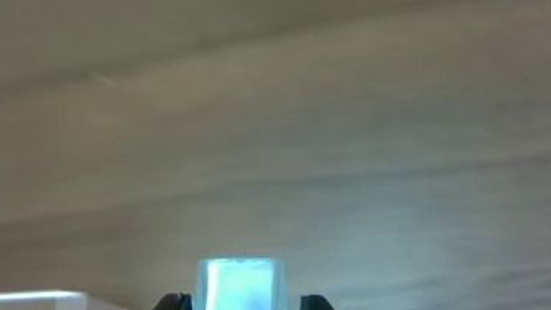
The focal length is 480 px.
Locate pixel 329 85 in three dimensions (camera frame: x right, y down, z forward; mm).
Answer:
(50, -64, 453)

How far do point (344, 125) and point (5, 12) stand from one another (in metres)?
0.326

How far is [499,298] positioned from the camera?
0.353 m

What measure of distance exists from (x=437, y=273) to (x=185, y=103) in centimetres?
27.2

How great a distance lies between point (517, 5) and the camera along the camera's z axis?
45.5 cm

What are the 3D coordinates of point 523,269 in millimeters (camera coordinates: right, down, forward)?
(177, 82, 359)

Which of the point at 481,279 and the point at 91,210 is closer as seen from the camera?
the point at 481,279

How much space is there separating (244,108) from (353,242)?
0.529 feet

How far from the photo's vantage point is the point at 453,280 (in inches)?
14.32

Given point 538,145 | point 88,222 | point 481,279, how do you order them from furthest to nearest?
point 88,222, point 538,145, point 481,279

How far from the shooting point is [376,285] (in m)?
0.371

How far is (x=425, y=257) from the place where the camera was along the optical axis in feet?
1.228

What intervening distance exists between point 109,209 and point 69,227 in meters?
0.042

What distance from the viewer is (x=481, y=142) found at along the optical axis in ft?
1.327

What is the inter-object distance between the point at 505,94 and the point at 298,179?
188 mm

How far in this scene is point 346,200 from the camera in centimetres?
40.4

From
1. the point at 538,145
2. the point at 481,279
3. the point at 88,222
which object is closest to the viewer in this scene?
the point at 481,279

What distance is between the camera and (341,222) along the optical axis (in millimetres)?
396

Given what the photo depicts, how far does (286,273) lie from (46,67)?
33.6 centimetres

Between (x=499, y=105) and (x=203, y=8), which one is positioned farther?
(x=203, y=8)

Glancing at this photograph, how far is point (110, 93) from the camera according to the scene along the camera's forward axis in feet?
1.631

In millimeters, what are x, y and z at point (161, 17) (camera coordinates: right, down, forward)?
(-108, -131, 450)
